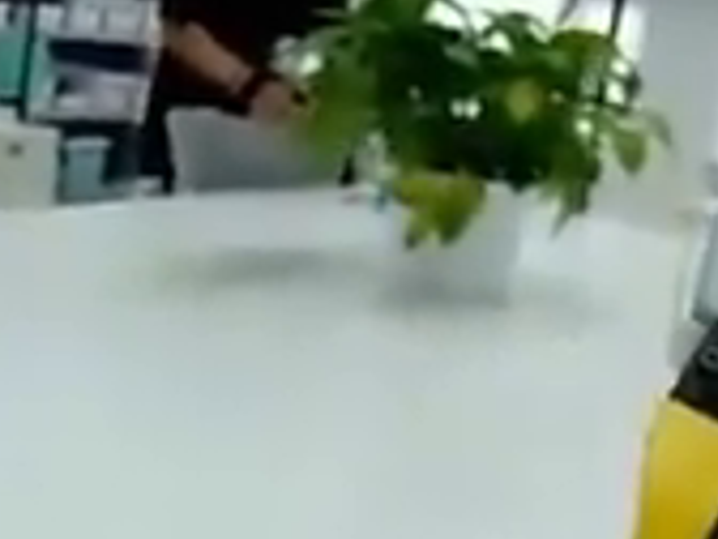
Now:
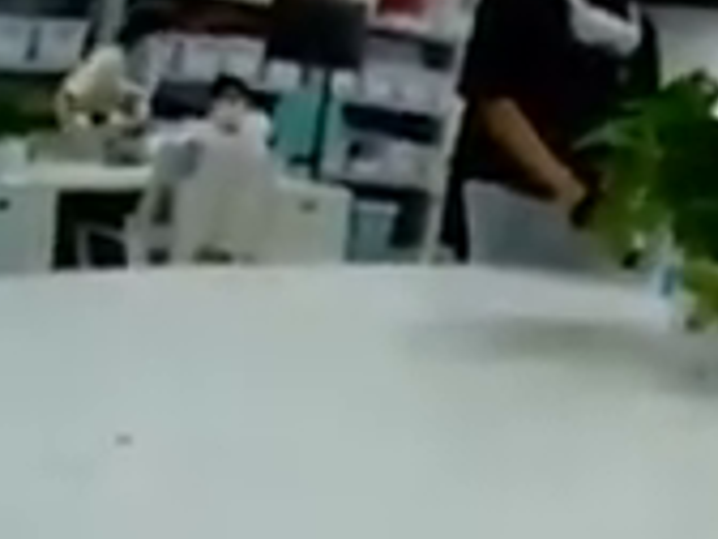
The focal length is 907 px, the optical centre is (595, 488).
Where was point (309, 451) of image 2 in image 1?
[9, 430]
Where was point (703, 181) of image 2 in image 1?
[417, 88]
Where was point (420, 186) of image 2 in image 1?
[127, 117]
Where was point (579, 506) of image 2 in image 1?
[302, 458]
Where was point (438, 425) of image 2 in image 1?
[145, 381]
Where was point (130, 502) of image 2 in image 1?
out of view
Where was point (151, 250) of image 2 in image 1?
out of view
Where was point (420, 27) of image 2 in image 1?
out of view
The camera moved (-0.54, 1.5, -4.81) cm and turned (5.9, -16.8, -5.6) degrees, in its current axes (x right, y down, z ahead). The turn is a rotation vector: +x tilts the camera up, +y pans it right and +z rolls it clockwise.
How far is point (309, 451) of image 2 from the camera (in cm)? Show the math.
Match in image 1: (9, 430)
Lens distortion: too large to triangulate
Estimated depth ≈ 56.1 cm
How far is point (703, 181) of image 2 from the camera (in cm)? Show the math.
Match in image 1: (417, 88)
Lens distortion: too large to triangulate
Estimated depth ≈ 92.3 cm
